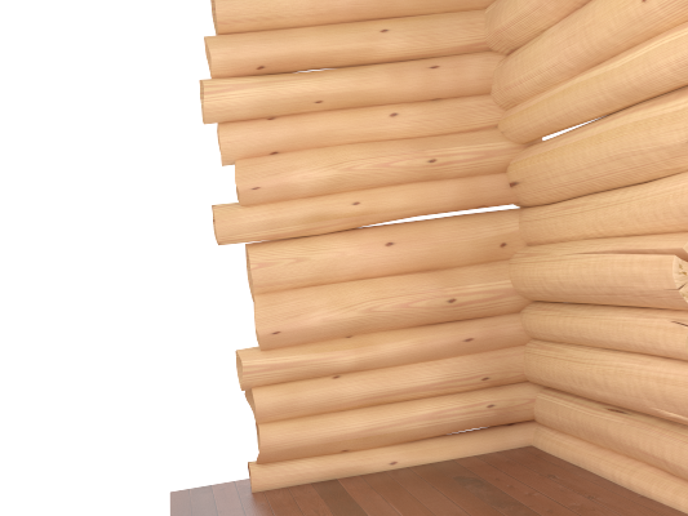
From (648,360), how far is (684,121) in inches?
63.0

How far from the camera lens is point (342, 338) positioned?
927 centimetres

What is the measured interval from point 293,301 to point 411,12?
2539 mm

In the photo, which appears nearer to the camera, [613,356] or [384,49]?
[613,356]

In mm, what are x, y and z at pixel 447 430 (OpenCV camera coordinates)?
(847, 1413, 9340)

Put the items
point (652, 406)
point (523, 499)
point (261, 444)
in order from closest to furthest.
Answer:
point (652, 406) → point (523, 499) → point (261, 444)

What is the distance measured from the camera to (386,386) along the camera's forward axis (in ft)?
30.4

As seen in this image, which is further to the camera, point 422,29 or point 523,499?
point 422,29

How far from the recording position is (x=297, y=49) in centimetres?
909

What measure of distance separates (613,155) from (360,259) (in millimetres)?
2674

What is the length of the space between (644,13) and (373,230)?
3524 millimetres

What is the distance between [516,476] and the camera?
27.1ft

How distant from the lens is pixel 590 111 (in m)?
7.59

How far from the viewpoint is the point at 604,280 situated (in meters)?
7.29

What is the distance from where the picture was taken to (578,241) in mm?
8147

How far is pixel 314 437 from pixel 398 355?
94 centimetres

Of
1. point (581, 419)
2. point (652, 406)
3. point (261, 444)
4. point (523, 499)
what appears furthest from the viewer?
point (261, 444)

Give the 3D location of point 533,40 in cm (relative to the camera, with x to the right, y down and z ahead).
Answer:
(140, -160, 841)

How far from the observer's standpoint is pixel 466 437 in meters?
9.41

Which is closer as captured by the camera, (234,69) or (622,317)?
(622,317)

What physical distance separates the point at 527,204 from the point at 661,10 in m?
3.39

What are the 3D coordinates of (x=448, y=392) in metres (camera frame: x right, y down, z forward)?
(0.86, 1.11, 9.40)

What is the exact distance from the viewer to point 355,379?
30.3ft
